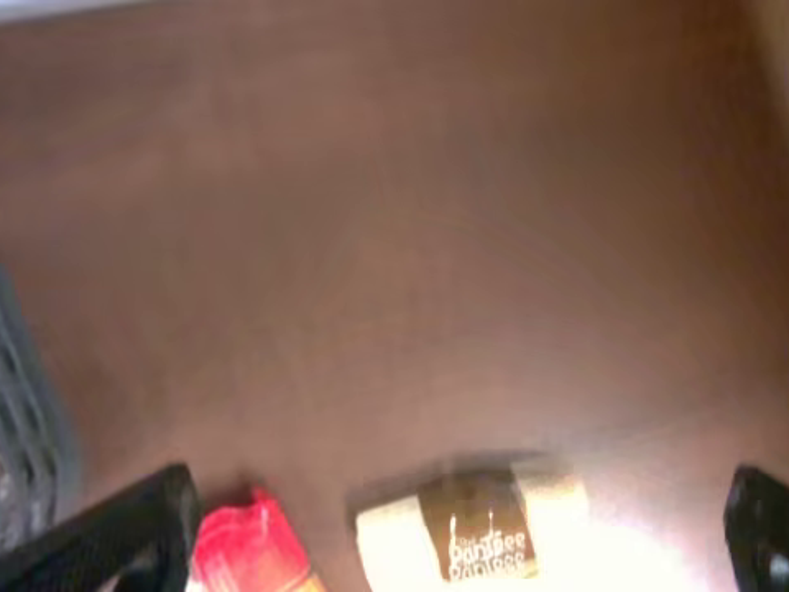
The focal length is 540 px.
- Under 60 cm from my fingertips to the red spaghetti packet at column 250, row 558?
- yes
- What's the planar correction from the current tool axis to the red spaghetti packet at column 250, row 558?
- 13.7 cm left, then 22.1 cm down
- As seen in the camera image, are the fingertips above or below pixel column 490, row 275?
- below
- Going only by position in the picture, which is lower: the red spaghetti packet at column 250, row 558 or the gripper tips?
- the red spaghetti packet at column 250, row 558
